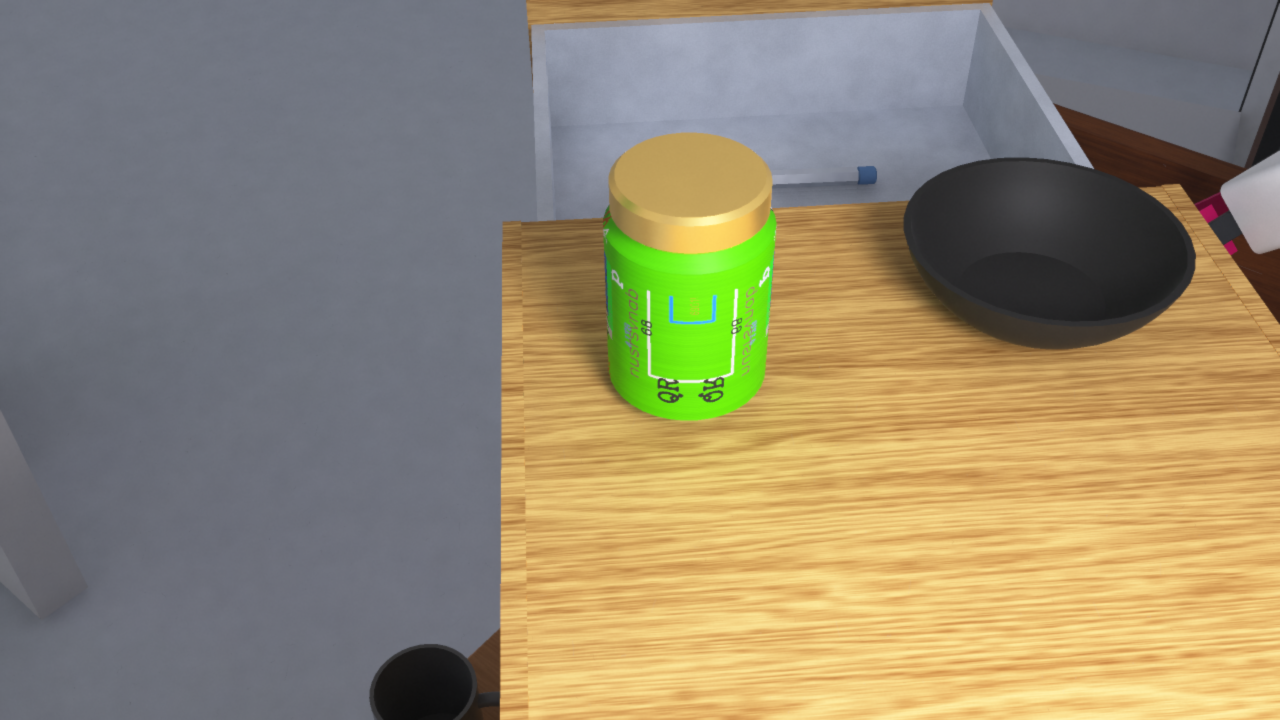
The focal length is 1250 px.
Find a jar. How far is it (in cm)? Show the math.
Position in the image: (688, 274)
Endpoints: (690, 133), (690, 420)
Size in the image = 420 − 133 = 287 px
Real size ≈ 10.4 cm
Depth = focal length × real size ÷ size in the image = 1250 × 10.4 ÷ 287 = 45.3 cm
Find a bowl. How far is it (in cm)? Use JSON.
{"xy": [1047, 251], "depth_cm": 53.7}
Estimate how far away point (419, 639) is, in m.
1.960
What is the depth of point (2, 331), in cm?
252.8
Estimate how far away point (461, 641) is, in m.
1.956
